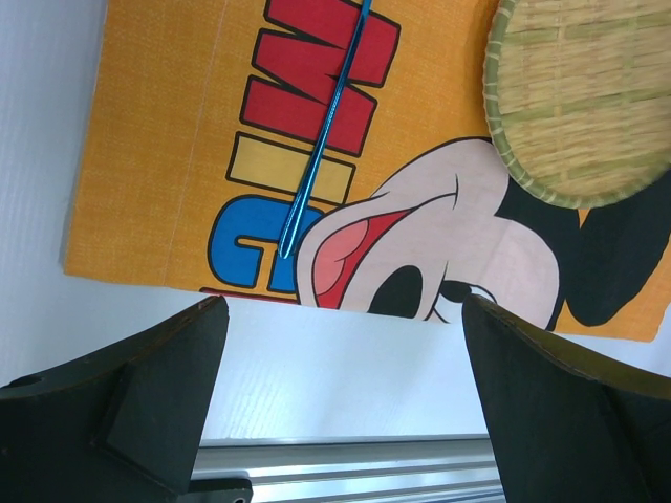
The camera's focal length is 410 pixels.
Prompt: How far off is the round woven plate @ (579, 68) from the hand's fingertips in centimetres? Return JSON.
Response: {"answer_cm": 24.7}

